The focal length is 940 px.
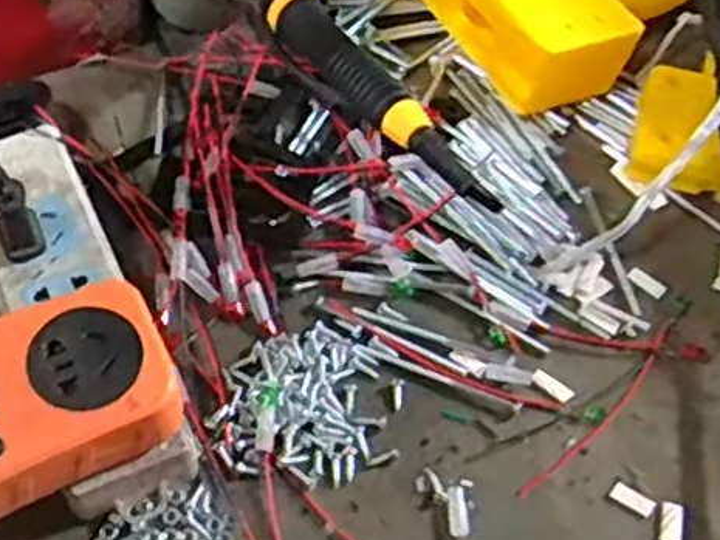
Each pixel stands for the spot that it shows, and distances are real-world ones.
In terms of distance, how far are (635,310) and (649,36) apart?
18.1cm

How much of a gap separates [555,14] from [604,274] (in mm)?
130

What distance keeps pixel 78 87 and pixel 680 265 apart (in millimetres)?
309

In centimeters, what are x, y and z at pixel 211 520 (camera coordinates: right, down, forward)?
(-5.8, 9.9, 36.2)

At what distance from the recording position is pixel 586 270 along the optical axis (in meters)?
0.45

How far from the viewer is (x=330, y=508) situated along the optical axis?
373 mm

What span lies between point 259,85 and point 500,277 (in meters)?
0.16

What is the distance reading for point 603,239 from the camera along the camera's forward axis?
1.506ft

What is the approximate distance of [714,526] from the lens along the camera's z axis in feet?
1.26

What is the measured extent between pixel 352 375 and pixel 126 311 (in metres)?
0.11

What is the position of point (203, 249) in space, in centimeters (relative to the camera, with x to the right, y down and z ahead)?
(-7.2, -0.9, 42.6)

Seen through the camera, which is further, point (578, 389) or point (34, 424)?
point (578, 389)

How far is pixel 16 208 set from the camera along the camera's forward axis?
0.37m

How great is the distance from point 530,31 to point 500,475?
0.705 feet

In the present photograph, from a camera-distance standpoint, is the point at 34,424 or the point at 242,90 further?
the point at 242,90

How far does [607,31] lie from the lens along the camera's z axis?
480 mm

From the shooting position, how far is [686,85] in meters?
0.48

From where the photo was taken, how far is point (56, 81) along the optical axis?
0.48m

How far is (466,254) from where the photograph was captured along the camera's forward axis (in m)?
0.45

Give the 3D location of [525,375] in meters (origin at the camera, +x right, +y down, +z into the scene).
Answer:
(0.068, 0.045, 0.418)

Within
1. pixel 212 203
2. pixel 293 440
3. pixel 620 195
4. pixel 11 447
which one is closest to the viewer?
pixel 11 447

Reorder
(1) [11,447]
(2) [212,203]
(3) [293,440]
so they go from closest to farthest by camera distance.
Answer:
1. (1) [11,447]
2. (3) [293,440]
3. (2) [212,203]

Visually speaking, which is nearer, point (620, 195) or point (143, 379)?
point (143, 379)
